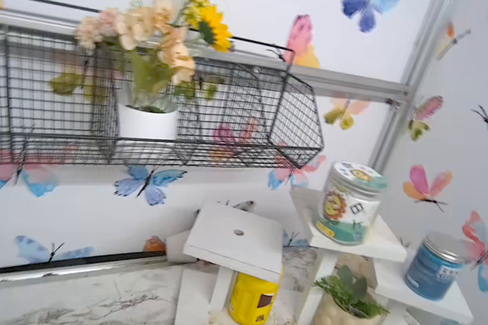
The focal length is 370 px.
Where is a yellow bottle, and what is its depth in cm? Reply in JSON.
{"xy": [252, 292], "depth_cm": 60.2}
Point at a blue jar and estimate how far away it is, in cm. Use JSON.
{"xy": [438, 262], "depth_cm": 56.5}
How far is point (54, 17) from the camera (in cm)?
50.5
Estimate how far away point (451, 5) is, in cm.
79.3
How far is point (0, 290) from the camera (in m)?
0.595
